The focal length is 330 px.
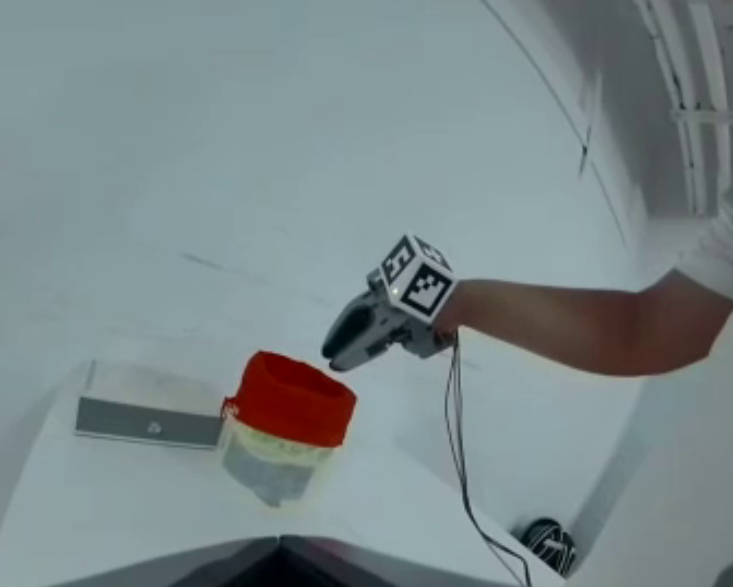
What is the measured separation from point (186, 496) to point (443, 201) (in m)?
0.860

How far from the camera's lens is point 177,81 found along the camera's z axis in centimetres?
49.5

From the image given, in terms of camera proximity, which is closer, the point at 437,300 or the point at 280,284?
the point at 437,300

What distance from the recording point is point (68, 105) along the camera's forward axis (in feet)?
1.276

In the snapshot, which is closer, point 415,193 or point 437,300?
point 437,300

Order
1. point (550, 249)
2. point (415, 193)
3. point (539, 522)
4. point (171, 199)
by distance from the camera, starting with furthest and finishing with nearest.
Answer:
point (539, 522) → point (550, 249) → point (415, 193) → point (171, 199)

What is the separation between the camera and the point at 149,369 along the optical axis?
0.500 metres

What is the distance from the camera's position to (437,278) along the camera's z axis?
1.322ft

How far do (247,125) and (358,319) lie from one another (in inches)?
16.46

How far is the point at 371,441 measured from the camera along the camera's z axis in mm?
847

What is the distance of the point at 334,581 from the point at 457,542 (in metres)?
0.580

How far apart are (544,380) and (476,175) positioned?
0.948m

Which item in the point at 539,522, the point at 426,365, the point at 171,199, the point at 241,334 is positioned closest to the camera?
the point at 171,199

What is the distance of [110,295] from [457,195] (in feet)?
2.768

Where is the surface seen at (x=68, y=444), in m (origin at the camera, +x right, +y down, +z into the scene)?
(-0.396, 0.186, 0.291)

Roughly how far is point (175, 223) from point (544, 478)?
7.309ft

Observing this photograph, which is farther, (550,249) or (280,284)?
(550,249)

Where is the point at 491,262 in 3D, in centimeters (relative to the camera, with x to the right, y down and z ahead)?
(38.0, -10.0, 103.8)

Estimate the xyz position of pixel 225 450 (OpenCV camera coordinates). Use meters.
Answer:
(-0.200, 0.226, 0.409)

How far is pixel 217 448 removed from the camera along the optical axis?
0.458 meters

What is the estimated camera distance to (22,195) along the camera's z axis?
0.359 metres

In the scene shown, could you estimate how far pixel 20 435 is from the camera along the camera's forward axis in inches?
13.73

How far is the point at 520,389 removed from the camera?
1.282 m
